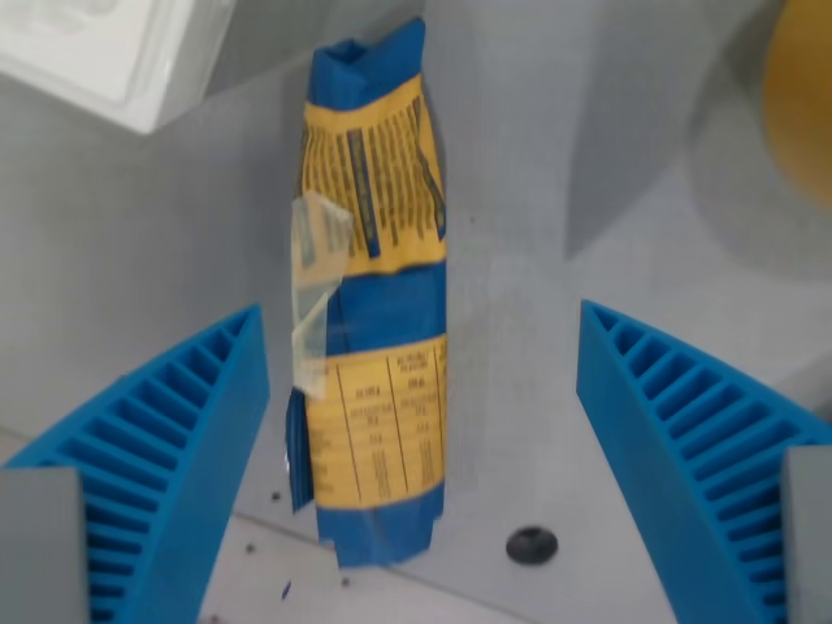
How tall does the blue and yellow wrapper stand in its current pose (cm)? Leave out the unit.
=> 4
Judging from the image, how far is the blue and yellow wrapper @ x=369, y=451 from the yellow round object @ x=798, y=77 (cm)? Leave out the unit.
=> 15
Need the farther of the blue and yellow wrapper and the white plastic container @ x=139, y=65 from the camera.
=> blue and yellow wrapper
